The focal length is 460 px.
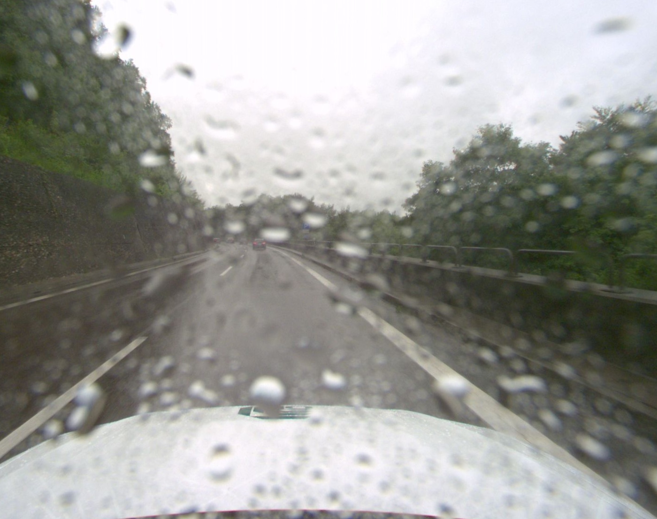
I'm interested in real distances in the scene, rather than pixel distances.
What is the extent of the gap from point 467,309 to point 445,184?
82.1 ft

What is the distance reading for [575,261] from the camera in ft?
90.0

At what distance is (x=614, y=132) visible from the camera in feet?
112

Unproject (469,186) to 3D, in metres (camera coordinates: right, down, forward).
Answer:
(10.91, -5.82, 37.70)

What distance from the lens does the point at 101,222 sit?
20521 millimetres

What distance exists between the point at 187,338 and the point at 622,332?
212 inches

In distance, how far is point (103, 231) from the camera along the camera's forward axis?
20761 millimetres

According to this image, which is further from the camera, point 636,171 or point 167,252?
point 167,252

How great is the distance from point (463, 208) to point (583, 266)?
7.26m

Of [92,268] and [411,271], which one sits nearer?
[411,271]

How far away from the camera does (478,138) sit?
3208 centimetres

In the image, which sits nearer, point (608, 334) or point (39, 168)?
point (608, 334)

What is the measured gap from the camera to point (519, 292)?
678cm

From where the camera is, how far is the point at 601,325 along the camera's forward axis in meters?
5.23

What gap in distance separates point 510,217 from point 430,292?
20774mm

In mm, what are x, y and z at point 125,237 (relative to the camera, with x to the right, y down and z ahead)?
(-11223, -1183, 23596)

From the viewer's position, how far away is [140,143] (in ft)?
196

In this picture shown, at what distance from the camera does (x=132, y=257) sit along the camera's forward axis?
24199mm

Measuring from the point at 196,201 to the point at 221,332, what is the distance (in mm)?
60522

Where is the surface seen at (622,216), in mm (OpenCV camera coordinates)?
(15603, -2427, 26975)

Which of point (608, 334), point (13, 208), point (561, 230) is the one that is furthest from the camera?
point (561, 230)

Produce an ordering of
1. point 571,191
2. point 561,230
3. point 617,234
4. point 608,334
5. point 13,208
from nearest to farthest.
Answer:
1. point 608,334
2. point 13,208
3. point 571,191
4. point 617,234
5. point 561,230

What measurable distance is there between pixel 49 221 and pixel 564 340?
1618cm
